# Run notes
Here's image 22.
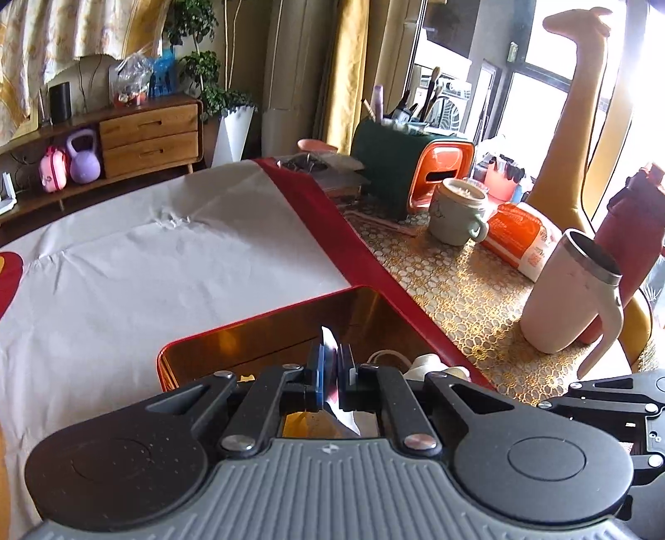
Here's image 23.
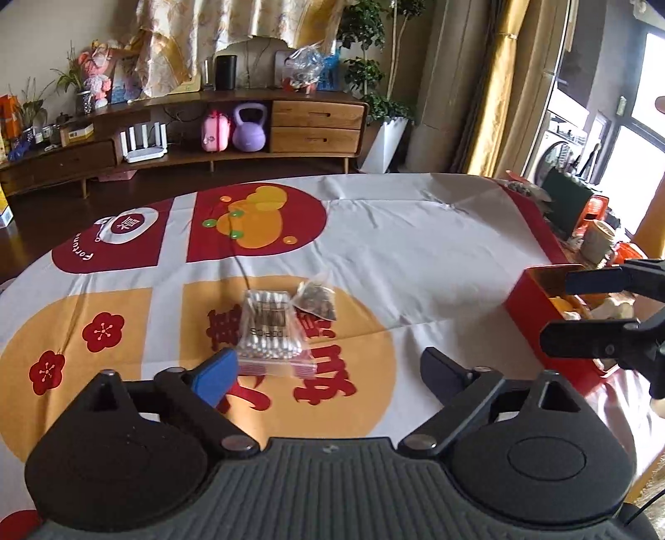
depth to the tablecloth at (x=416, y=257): 0.424 m.
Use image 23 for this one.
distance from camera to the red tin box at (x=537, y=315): 0.313 m.
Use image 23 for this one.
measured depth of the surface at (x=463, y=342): 0.315 m.
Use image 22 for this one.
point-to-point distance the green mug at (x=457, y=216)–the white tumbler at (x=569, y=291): 0.199 m.
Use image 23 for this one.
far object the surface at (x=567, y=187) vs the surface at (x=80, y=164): The surface at (x=80, y=164).
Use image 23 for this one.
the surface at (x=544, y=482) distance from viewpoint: 0.036 m.
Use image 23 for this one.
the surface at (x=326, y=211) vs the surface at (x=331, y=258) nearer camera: The surface at (x=331, y=258).
